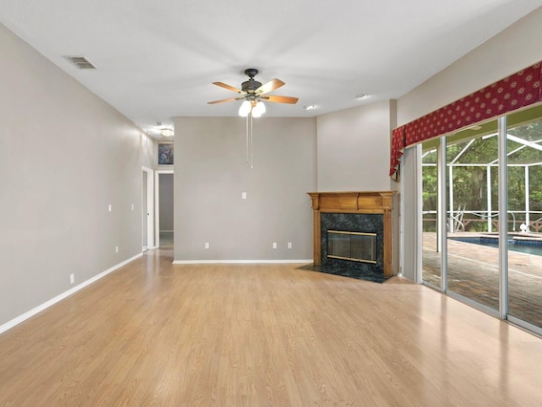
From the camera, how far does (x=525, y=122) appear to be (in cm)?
320

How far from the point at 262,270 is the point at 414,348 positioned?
3.23 meters

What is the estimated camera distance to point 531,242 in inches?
129

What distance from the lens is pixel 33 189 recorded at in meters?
3.31

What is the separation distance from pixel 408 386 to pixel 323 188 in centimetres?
439

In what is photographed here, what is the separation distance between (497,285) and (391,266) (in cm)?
149

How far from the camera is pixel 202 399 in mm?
1894

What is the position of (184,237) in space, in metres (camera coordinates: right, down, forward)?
(-1.78, 0.70, 6.17)

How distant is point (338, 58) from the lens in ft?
12.4

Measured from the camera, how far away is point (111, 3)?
2.61 meters

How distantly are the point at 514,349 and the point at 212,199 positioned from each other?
5033mm

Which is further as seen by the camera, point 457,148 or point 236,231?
point 236,231

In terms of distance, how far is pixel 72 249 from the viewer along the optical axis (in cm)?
411

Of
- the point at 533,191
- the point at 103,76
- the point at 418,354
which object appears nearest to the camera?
the point at 418,354

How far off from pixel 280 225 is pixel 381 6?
168 inches

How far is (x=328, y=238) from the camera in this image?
5989mm

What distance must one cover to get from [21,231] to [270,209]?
413cm

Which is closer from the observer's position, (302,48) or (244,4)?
(244,4)

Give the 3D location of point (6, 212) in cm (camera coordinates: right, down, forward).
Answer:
(-262, 9, 290)

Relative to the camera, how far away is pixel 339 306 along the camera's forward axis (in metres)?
3.68

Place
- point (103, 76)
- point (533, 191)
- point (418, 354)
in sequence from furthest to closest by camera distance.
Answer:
point (103, 76), point (533, 191), point (418, 354)

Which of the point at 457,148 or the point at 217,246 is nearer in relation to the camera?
the point at 457,148

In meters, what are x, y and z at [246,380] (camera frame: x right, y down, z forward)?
(-0.17, 1.24, 2.11)
